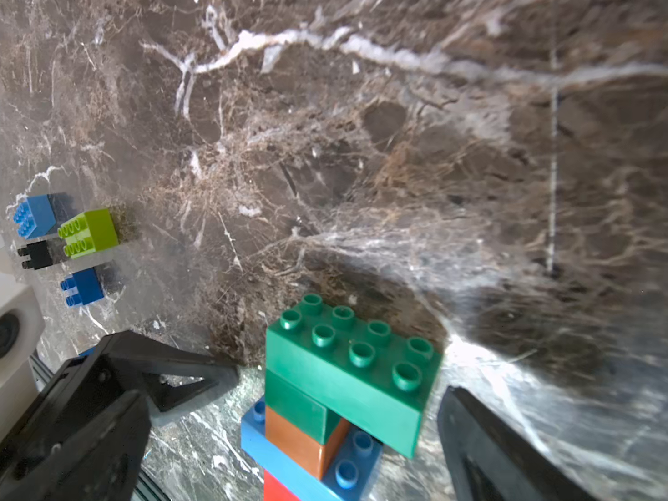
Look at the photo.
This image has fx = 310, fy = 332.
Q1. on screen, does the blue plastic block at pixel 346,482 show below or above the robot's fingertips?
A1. Below.

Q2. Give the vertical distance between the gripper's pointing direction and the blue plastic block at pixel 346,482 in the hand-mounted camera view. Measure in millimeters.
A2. Down 55 millimeters.

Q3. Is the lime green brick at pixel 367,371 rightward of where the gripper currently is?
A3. Yes.

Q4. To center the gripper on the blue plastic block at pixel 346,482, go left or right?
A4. Right.

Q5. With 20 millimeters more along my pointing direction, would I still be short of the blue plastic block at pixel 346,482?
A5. No.

